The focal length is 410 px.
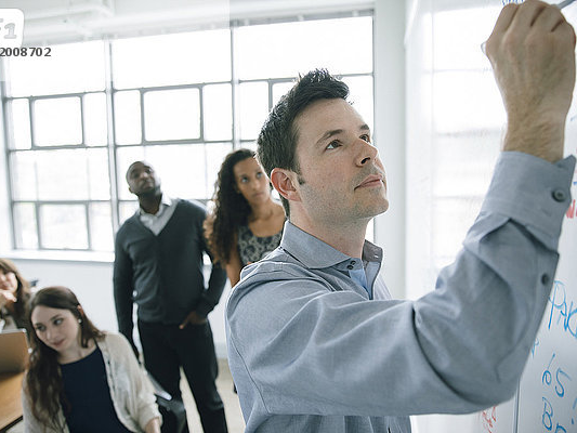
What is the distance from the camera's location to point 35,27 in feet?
14.2

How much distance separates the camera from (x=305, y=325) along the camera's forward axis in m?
0.54

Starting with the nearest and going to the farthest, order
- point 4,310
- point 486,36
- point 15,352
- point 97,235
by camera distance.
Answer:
point 486,36
point 15,352
point 4,310
point 97,235

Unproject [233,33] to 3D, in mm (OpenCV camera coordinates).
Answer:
(-558, -1856, 4159)

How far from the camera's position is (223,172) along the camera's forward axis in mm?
2264

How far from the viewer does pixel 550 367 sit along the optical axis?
1.94 ft

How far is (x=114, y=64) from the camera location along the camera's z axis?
15.1 ft

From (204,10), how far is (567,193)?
14.1 ft

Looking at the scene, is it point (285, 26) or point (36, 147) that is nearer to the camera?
point (285, 26)

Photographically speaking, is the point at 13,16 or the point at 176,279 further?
the point at 13,16

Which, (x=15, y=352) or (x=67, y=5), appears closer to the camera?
(x=15, y=352)

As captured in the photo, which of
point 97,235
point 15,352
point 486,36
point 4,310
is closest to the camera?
point 486,36

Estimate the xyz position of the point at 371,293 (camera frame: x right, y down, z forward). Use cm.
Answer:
(19, 17, 92)

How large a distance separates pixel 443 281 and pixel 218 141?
4.16 m

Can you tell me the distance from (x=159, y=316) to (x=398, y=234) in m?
2.29

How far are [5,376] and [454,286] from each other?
2485mm

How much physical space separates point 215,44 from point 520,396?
14.0 ft

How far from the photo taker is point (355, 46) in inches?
156

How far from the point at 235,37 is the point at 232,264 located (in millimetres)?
2839

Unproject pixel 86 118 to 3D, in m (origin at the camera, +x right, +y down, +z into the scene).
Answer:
(-2.36, -1.14, 4.82)

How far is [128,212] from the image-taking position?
4814mm

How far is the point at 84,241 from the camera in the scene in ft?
16.5

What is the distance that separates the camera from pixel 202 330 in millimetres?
2480
